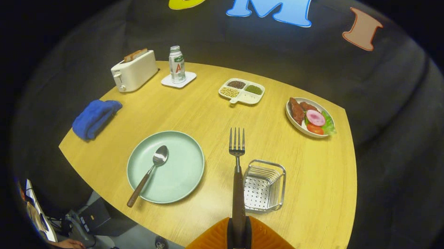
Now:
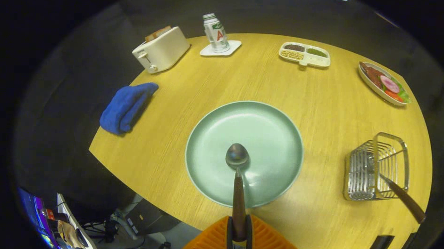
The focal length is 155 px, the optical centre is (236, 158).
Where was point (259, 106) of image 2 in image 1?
[183, 136]
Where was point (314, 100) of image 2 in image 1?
[229, 133]
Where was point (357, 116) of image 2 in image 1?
[265, 148]
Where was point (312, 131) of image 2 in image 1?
[218, 157]
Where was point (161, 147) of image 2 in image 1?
[113, 156]
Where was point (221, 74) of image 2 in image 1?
[168, 104]
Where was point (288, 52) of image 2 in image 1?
[227, 89]
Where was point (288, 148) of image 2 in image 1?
[195, 168]
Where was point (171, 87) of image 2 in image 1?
[131, 109]
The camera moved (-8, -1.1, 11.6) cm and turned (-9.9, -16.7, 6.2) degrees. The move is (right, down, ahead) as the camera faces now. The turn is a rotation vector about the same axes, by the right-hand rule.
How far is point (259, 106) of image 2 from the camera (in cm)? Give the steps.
Same point in image 1: (183, 136)
Lens distortion: too large to triangulate
Depth by eye ≈ 28.0 cm
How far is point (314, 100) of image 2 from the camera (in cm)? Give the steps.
Same point in image 1: (229, 133)
Lens distortion: too large to triangulate
Depth by eye ≈ 28.8 cm
